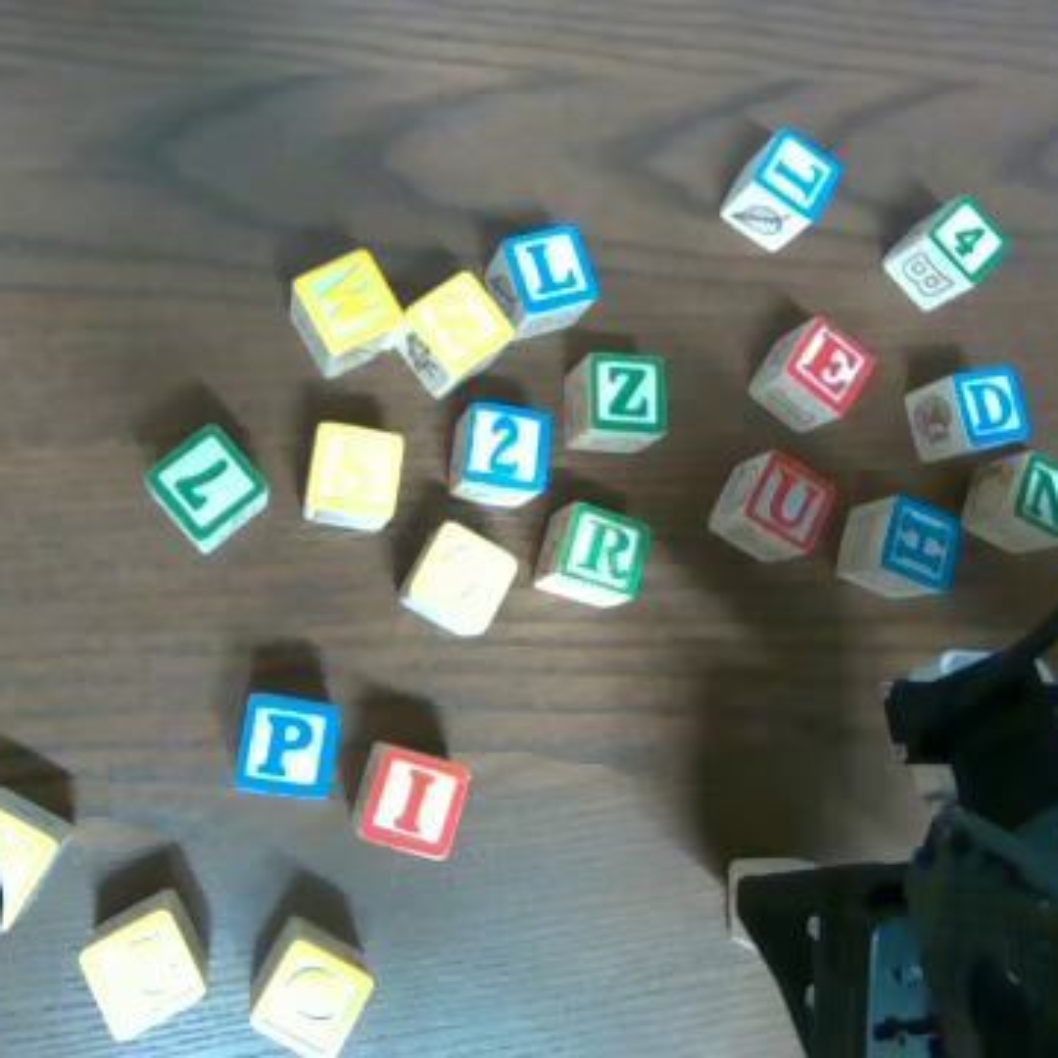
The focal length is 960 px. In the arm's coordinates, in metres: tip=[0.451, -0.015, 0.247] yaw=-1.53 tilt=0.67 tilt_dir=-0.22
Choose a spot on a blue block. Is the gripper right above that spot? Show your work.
Blue block: at (292, 724)
Going straight down, the gripper lands at: (298, 760)
Error right in the image ≈ -0.003 m
Error up in the image ≈ 0.011 m
Image right, in the arm's axes = (cos(yaw), sin(yaw)) = (cos(-1.53), sin(-1.53)) = (0.041, -0.999)
Image up, in the arm's axes = (-sin(yaw), cos(yaw)) = (0.999, 0.041)
Move = error right × image right + error up × image up = -0.003 × (0.041, -0.999) + 0.011 × (0.999, 0.041) = (0.011, 0.003) m
Target = tip + move = (0.451, -0.015) + (0.011, 0.003) = (0.462, -0.012) m
Length of the move = √(0.011² + 0.003²) = 0.011 m
Lined up (within 0.02 m)? 0.011 < 0.02, so yes
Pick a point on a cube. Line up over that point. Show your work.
Cube: at (780, 192)
Going straight down, the gripper lands at: (298, 760)
Error right in the image ≈ 0.181 m
Error up in the image ≈ 0.220 m
Image right, in the arm's axes = (cos(yaw), sin(yaw)) = (cos(-1.53), sin(-1.53)) = (0.041, -0.999)
Image up, in the arm's axes = (-sin(yaw), cos(yaw)) = (0.999, 0.041)
Move = error right × image right + error up × image up = 0.181 × (0.041, -0.999) + 0.220 × (0.999, 0.041) = (0.227, -0.172) m
Target = tip + move = (0.451, -0.015) + (0.227, -0.172) = (0.678, -0.187) m
Length of the move = √(0.227² + (-0.172)²) = 0.285 m
Lined up before the move (within 0.02 m)? 0.285 ≥ 0.02, so no
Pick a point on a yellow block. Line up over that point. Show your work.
Yellow block: at (351, 501)
Going straight down, the gripper lands at: (298, 760)
Error right in the image ≈ 0.015 m
Error up in the image ≈ 0.086 m
Image right, in the arm's axes = (cos(yaw), sin(yaw)) = (cos(-1.53), sin(-1.53)) = (0.041, -0.999)
Image up, in the arm's axes = (-sin(yaw), cos(yaw)) = (0.999, 0.041)
Move = error right × image right + error up × image up = 0.015 × (0.041, -0.999) + 0.086 × (0.999, 0.041) = (0.087, -0.011) m
Target = tip + move = (0.451, -0.015) + (0.087, -0.011) = (0.538, -0.026) m
Length of the move = √(0.087² + (-0.011)²) = 0.088 m
Lined up before the move (within 0.02 m)? 0.088 ≥ 0.02, so no
